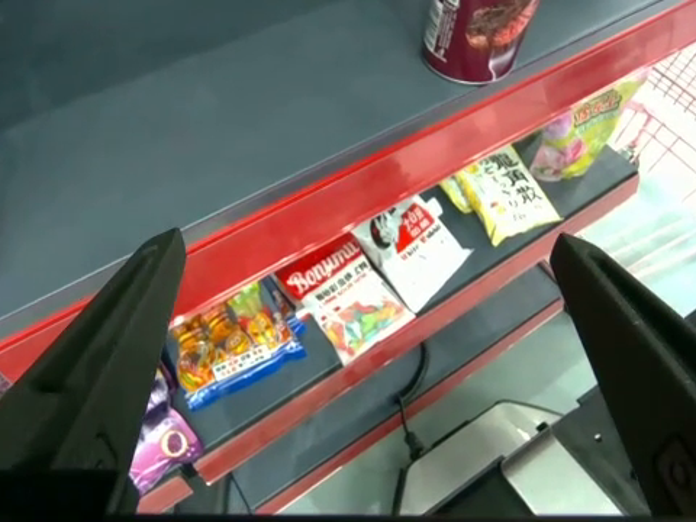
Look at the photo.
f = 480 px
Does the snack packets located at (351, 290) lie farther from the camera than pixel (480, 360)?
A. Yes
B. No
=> B.
